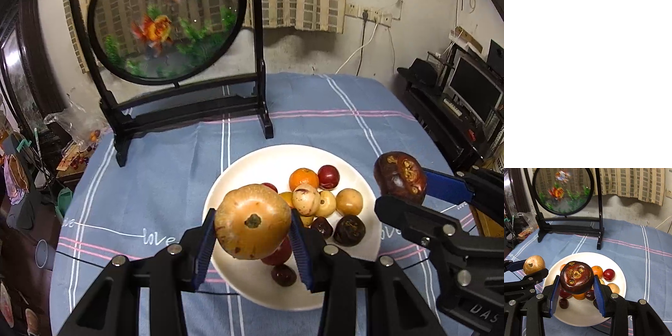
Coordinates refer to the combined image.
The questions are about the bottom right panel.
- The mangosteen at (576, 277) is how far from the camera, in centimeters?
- About 10.9 centimeters.
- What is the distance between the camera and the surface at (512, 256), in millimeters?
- It's roughly 411 millimeters from the lens.
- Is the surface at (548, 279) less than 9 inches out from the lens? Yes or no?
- No.
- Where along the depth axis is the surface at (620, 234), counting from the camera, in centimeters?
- Maybe 47.1 centimeters.
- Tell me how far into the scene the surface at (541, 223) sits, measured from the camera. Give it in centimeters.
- The camera is 49.7 centimeters from the surface at (541, 223).
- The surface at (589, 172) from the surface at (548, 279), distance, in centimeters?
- The distance is about 41.3 centimeters.
